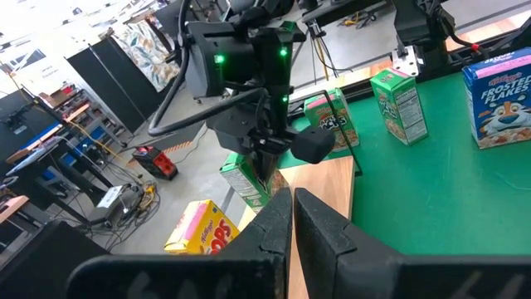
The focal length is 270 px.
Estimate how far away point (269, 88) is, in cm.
32.9
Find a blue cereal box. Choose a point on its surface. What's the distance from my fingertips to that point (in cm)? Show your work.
Where the fingertips would meet: at (292, 199), depth ≈ 11.0 cm
Blue cereal box: at (496, 77), depth ≈ 33.5 cm
Forward = object depth - fingertip depth = 33.5 - 11.0 = 22.5 cm
Right of the fingertips ≈ 27.8 cm
Down from the fingertips ≈ -11.3 cm
Straight-line distance = sqrt(forward^2 + right^2 + down^2) = sqrt(22.5^2 + 27.8^2 + (-11.3)^2) = 37.5 cm
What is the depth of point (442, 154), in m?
0.429
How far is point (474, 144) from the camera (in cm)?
41.2
